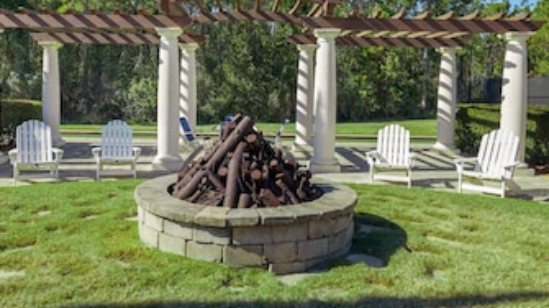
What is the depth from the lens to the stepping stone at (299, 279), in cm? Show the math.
Edge pixels: (277, 280), (322, 274)
Actual size across the view: about 36.1 cm
Size in pixels = sqrt((322 - 277)^2 + (280 - 274)^2) = 45 px
Focal length: about 490 px
Depth = focal length * actual size / size in pixels = 490 * 36.1 / 45 = 393.1 cm
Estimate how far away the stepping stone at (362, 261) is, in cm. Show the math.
Edge pixels: (345, 257), (384, 263)
Actual size across the view: about 35.1 cm
Size in pixels = sqrt((384 - 345)^2 + (263 - 257)^2) = 39 px
Depth = focal length * actual size / size in pixels = 490 * 35.1 / 39 = 441.0 cm
